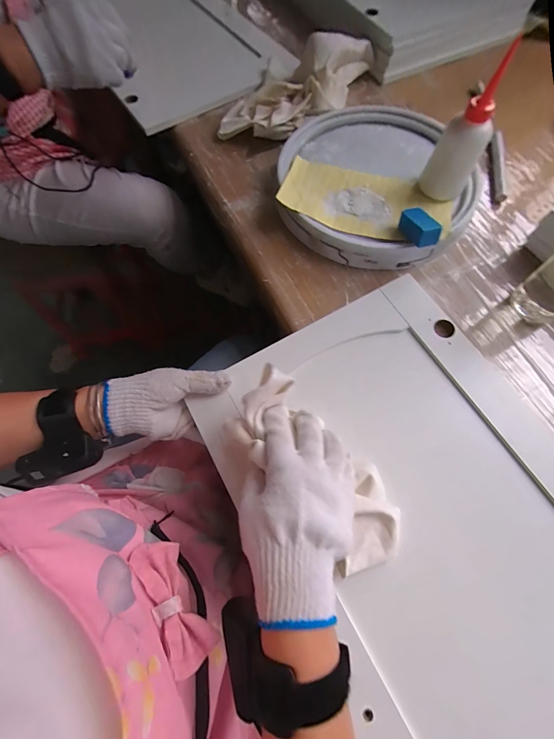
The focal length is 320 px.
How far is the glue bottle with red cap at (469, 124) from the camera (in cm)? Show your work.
Endpoints: (521, 37), (431, 199)
Real span: about 23.3 cm
Apparent span = sqrt((521 - 431)^2 + (199 - 37)^2) = 185 px
Depth = focal length * real span / apparent span = 320 * 23.3 / 185 = 40.3 cm
